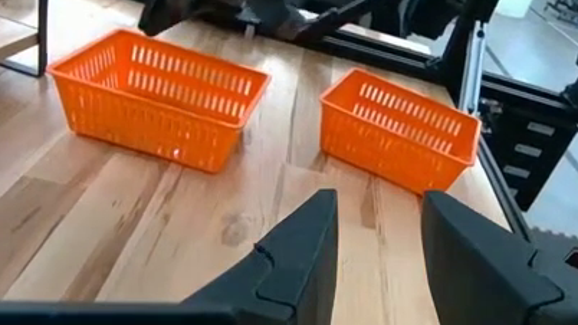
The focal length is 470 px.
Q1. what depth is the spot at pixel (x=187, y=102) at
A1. Approximately 0.481 metres

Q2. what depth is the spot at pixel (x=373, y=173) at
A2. Approximately 0.460 metres

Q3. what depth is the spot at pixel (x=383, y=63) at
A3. Approximately 0.699 metres

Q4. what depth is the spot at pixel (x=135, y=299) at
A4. Approximately 0.296 metres

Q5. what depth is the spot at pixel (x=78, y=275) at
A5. Approximately 0.301 metres

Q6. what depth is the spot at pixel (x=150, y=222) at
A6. Approximately 0.349 metres

